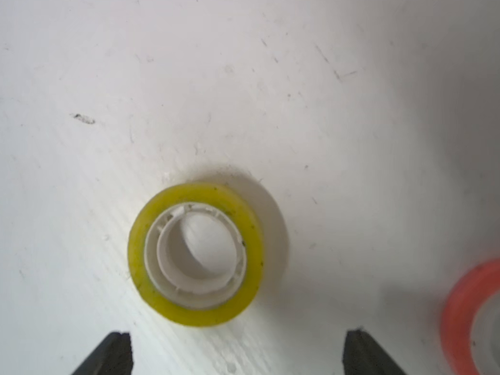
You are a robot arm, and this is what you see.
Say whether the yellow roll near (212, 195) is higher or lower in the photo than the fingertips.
Higher

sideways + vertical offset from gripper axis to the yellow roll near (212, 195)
0.8 cm to the left and 3.0 cm up

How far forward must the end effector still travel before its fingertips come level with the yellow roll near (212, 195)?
Approx. 3.1 cm

